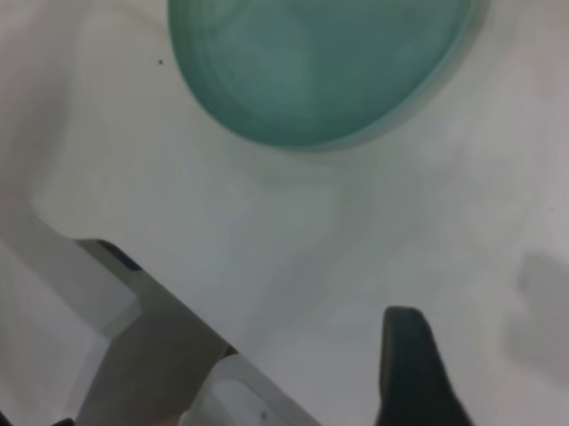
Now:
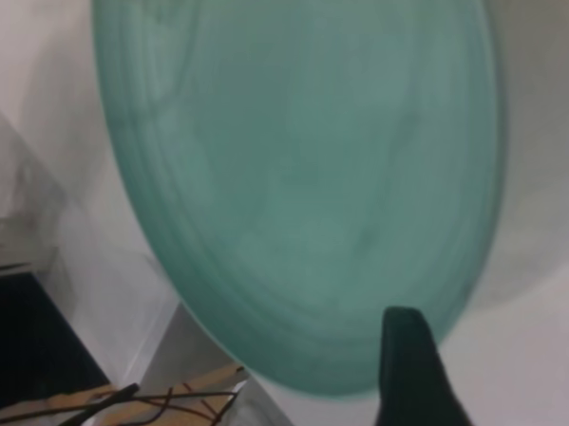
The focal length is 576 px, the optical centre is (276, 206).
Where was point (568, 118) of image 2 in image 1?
[485, 42]
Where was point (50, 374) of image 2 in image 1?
out of view
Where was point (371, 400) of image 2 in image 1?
[337, 321]
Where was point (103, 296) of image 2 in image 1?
[22, 348]
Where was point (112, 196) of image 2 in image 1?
[64, 183]
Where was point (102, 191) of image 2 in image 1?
[52, 179]
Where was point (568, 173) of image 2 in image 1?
[489, 86]
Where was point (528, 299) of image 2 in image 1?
[467, 197]
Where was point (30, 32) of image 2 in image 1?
out of view
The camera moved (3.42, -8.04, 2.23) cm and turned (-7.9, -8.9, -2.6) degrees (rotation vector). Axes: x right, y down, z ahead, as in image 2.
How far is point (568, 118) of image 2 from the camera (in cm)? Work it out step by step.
In image 1: (485, 42)
Lens distortion: small
Corrected for the turn = (485, 42) rotated by (7.9, 8.9, 2.6) degrees = (618, -51)
Disparity in y = -51 - 118 = -169 px
Pixels from centre = -51 - 206 = -257 px
Depth = (focal length × move down - pixels from centre × move ahead) / disparity = (576 × (-8.04) - (-257) × 2.23) / (-169) = (-4631.04 - (-573.11)) / (-169) = -4057.93 / (-169) = 24.0 cm
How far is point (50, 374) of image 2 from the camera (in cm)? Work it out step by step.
In image 1: out of view, so can't triangulate
Estimated depth ≈ 115.1 cm
